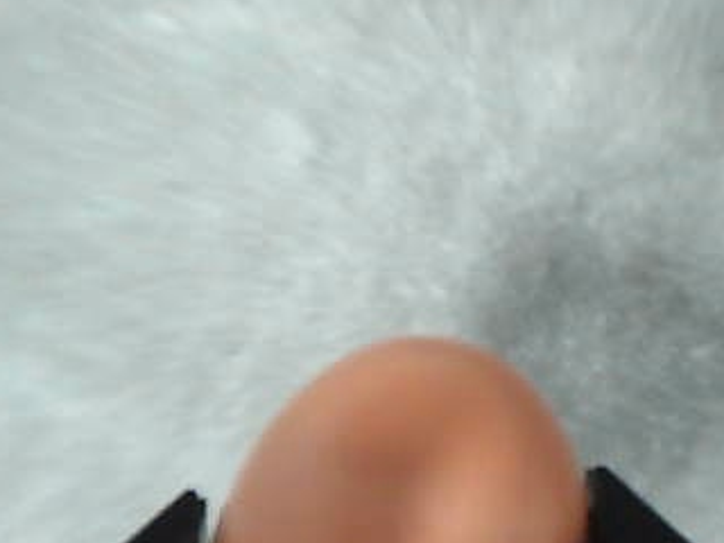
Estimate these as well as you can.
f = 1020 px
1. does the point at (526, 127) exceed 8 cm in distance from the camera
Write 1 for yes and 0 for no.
1
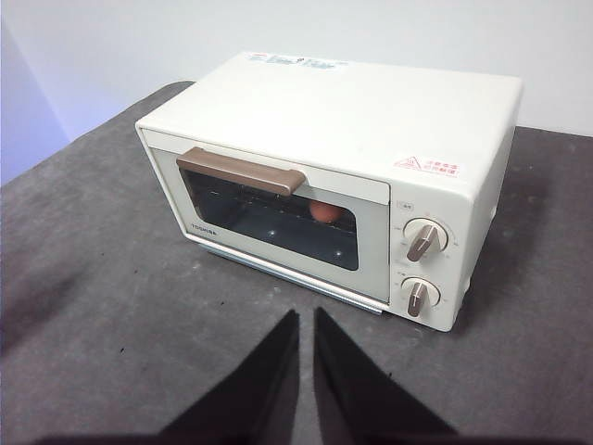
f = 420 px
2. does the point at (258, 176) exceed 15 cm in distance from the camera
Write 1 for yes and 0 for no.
1
